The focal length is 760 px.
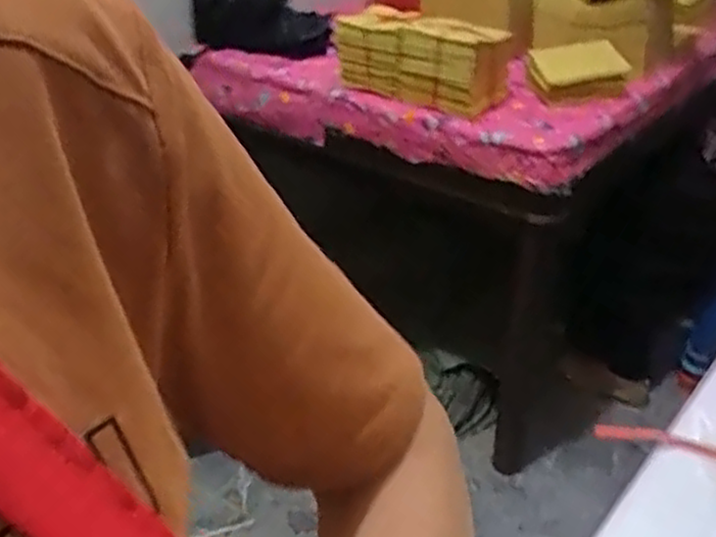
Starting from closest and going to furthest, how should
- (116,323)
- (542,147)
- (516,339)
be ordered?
(116,323)
(542,147)
(516,339)

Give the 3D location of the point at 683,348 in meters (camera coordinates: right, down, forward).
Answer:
(0.826, 0.203, 1.926)

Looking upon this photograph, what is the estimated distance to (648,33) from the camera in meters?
1.557

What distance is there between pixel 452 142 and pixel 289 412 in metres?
1.221

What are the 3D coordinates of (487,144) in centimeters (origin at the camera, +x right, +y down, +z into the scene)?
(23.6, -22.5, 138.9)

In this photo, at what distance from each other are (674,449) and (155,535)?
503mm

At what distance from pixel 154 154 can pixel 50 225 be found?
0.129 feet

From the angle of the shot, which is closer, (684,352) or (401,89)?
(401,89)

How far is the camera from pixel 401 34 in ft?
4.755

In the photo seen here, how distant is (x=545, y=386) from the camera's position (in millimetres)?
2291

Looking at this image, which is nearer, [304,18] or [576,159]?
[576,159]

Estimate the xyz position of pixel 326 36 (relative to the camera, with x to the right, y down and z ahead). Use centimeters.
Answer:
(-8.0, -58.9, 194.9)

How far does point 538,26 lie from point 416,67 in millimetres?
422

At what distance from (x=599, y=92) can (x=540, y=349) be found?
0.963 metres

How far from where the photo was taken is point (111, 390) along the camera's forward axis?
198mm

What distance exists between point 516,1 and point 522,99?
0.730 feet

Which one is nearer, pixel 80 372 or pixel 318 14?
pixel 80 372

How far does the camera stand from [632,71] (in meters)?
1.489

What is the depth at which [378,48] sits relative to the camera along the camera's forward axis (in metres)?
1.488

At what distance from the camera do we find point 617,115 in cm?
141.5

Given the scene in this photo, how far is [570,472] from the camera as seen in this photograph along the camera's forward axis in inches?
69.36

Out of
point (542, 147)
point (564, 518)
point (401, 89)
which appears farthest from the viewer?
point (564, 518)

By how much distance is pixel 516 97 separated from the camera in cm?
153.0
